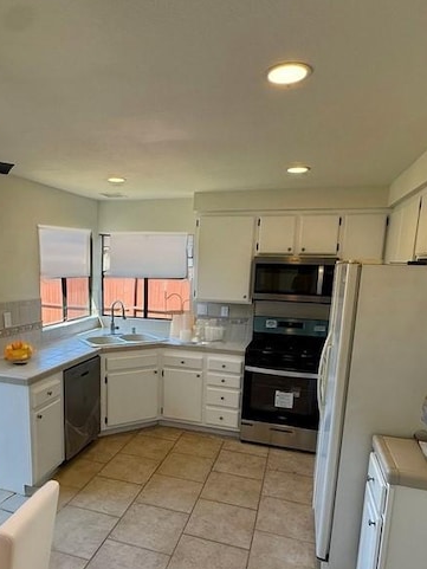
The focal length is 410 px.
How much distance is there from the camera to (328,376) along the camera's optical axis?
2578 mm

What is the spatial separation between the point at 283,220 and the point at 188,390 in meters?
1.92

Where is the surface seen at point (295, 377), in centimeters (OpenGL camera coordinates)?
(71, -87, -374)

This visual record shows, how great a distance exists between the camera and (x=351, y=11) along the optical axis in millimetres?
1347

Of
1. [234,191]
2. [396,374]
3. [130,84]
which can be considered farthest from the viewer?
[234,191]

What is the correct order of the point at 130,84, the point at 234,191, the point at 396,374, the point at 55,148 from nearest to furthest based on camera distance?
the point at 130,84 < the point at 396,374 < the point at 55,148 < the point at 234,191

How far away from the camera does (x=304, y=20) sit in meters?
1.38

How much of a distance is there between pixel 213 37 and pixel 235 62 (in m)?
0.19

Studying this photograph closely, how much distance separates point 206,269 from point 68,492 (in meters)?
2.51

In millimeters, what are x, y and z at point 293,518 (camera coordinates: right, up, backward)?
(547, -1648, -2773)

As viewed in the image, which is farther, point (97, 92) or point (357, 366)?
point (357, 366)

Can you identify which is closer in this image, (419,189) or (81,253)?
(419,189)

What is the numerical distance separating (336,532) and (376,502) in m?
0.49

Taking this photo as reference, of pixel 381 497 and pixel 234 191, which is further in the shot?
pixel 234 191

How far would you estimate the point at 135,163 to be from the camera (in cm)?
310

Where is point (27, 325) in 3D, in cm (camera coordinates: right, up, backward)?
(-178, -40, -364)

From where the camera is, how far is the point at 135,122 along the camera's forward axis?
2.23m

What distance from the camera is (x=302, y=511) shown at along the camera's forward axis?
287 centimetres

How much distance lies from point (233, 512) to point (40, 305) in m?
2.57

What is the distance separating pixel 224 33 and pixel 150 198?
137 inches

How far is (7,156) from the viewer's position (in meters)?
2.82

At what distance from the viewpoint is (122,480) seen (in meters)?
3.03

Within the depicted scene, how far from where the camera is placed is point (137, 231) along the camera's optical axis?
16.1 ft
